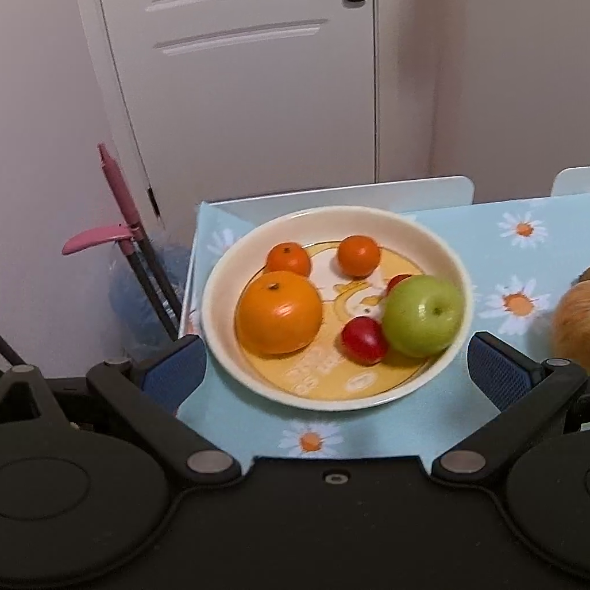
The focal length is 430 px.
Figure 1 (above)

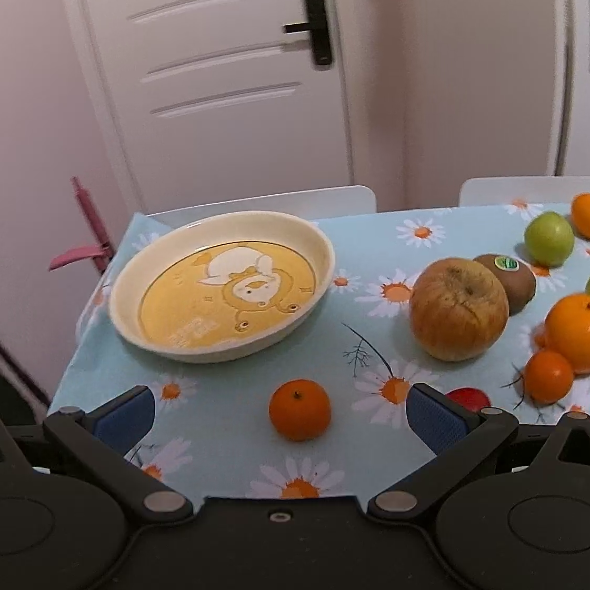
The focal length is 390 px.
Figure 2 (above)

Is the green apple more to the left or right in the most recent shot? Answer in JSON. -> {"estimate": "right"}
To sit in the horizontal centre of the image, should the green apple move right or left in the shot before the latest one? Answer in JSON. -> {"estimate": "left"}
